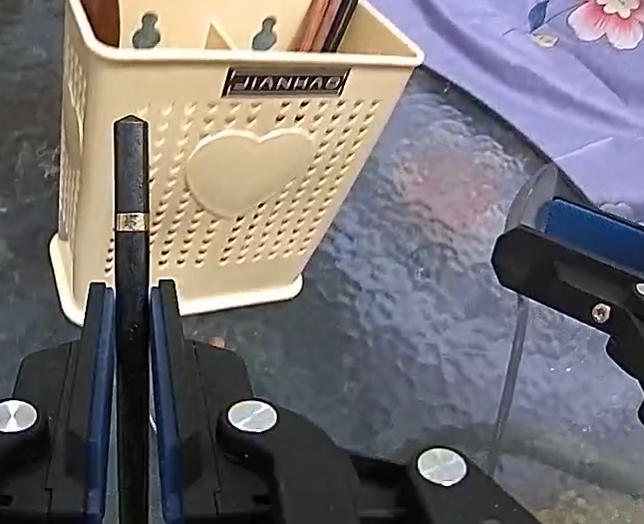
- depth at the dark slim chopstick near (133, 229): 12 cm.
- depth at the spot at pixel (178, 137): 22 cm.
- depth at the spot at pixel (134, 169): 12 cm.
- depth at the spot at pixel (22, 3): 47 cm.
